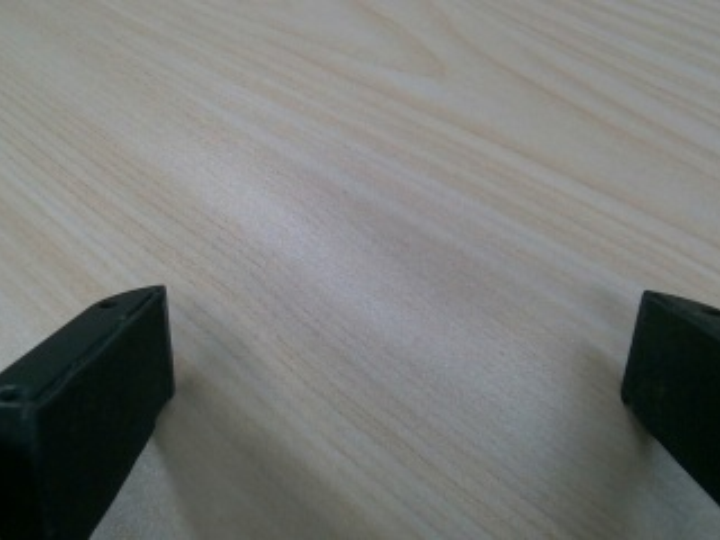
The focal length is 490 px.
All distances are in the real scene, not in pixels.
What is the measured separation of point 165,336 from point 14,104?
0.103 metres

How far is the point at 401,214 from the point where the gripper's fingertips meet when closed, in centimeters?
2.1

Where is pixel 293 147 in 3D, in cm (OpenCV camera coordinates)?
(-1.7, -3.2, 12.8)

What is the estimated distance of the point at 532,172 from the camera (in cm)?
12.5

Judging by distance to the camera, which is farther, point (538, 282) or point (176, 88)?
point (176, 88)

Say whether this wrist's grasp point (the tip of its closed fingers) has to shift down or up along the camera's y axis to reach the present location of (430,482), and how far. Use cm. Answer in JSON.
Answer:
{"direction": "down", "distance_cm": 3.3}

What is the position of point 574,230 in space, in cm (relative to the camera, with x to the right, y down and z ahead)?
(5.1, -0.9, 11.7)

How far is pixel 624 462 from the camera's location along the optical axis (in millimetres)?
93

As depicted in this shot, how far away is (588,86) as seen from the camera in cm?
14.0

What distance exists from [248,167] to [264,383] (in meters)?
0.056

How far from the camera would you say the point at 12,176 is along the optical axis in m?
0.122

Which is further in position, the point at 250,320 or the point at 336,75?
the point at 336,75

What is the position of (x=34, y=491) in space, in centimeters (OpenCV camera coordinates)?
(-3.4, 2.3, 5.0)

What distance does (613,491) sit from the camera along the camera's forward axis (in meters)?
0.091

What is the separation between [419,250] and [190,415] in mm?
61

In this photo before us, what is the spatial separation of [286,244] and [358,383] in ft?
0.120

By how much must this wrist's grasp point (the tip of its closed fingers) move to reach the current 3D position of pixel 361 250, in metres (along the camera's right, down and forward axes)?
(-0.006, -0.011, 0.001)

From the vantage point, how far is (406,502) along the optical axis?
89mm

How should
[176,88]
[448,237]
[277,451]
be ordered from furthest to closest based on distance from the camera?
[176,88] > [448,237] > [277,451]

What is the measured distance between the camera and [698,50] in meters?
0.147

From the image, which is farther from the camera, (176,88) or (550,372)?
(176,88)

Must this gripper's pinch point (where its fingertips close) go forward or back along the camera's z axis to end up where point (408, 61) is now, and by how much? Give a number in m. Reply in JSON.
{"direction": "forward", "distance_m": 0.031}

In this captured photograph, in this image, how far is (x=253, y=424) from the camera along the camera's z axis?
0.313ft

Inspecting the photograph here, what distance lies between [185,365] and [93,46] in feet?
0.353

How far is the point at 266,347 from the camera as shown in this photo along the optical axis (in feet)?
0.336

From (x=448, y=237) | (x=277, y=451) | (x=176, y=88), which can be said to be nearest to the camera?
(x=277, y=451)
